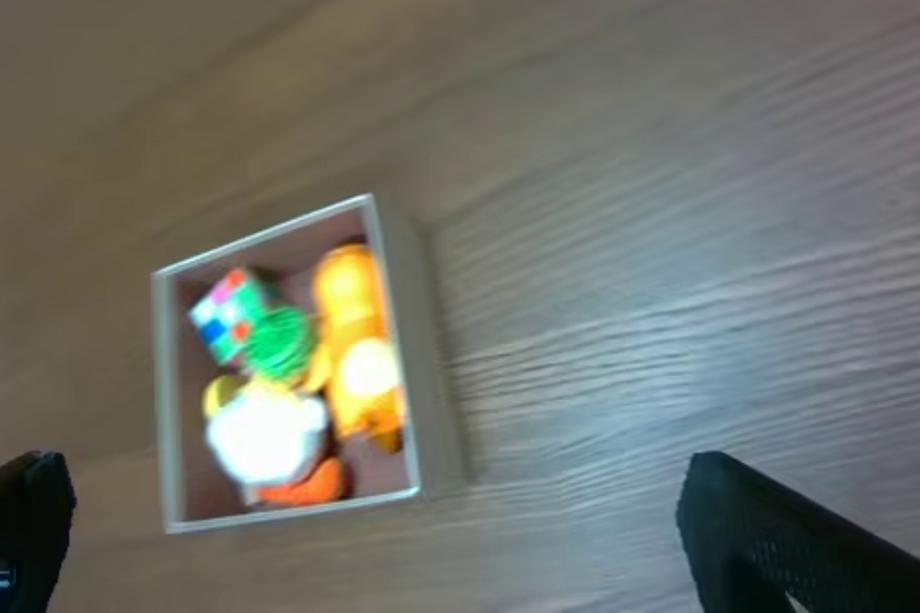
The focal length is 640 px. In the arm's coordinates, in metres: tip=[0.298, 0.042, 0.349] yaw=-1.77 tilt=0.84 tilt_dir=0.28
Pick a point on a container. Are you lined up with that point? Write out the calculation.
Container: at (418, 473)
Where the gripper would land if lowered vertically: (628, 457)
Gap right in the image ≈ -0.106 m
Gap up in the image ≈ -0.009 m
Image right, in the arm's axes = (cos(yaw), sin(yaw)) = (cos(-1.77), sin(-1.77)) = (-0.198, -0.980)
Image up, in the arm's axes = (-sin(yaw), cos(yaw)) = (0.980, -0.198)
Move = gap right * image right + gap up * image up = -0.106 * (-0.198, -0.980) + (-0.009) * (0.980, -0.198) = (0.012, 0.106) m
Goal = tip + move = (0.298, 0.042) + (0.012, 0.106) = (0.310, 0.148) m
Length of the move = sqrt(0.012^2 + 0.106^2) = 0.107 m
Lined up (within 0.02 m)? 0.107 >= 0.02, so no
